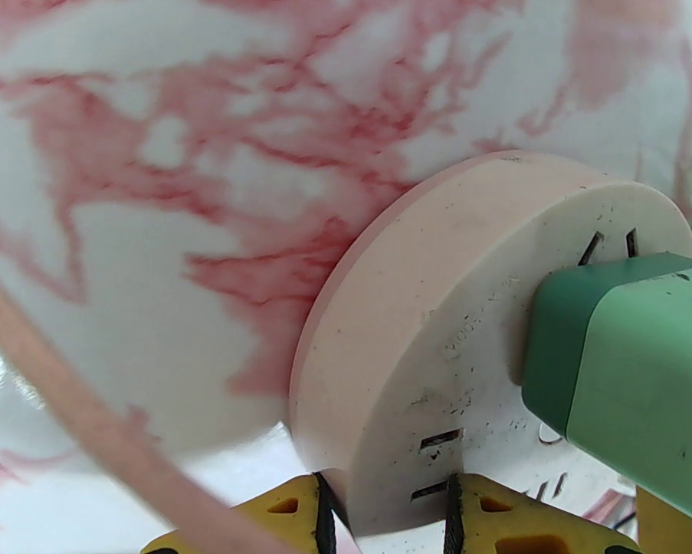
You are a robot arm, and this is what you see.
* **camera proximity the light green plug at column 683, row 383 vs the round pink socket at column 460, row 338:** the light green plug
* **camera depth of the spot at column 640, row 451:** 2.5 inches
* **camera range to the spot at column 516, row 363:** 3.4 inches
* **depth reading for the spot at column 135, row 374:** 3.5 inches
